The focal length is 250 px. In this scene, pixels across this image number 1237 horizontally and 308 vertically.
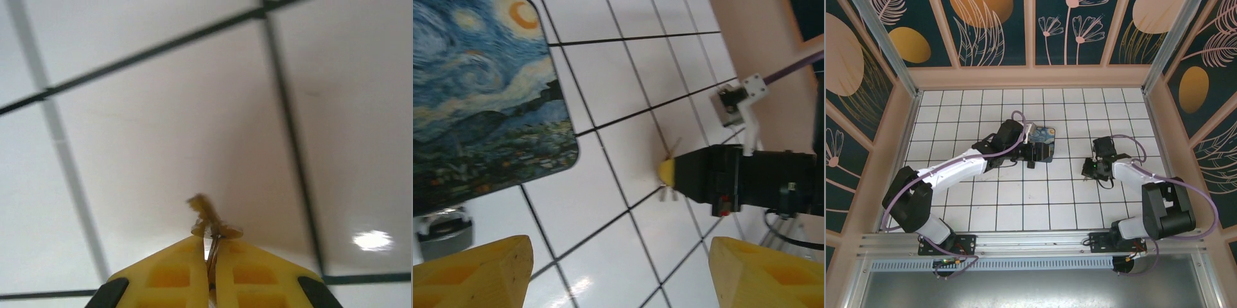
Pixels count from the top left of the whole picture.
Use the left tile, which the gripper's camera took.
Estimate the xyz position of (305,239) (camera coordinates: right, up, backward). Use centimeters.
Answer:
(3.7, -3.1, -9.4)

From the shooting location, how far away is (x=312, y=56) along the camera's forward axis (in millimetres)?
82

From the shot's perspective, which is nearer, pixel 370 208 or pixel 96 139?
pixel 370 208

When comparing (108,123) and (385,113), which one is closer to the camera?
(385,113)

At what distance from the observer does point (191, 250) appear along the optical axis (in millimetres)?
79

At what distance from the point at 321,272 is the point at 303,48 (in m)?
0.081

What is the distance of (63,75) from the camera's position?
110 millimetres

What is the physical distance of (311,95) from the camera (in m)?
0.085

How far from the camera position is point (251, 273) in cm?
7.2

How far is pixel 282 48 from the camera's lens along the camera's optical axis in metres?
0.084

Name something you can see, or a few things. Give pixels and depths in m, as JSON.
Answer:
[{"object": "key", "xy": [209, 222], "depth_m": 0.103}]

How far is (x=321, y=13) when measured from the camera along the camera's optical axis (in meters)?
0.080

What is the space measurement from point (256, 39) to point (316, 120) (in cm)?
3.5

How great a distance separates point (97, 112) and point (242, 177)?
6.7 cm

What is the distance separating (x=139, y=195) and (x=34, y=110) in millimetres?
64

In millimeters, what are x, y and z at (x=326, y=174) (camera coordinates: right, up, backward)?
(42, -6, -88)

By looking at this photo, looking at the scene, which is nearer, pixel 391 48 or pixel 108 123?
pixel 391 48

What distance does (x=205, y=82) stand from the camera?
0.094 metres
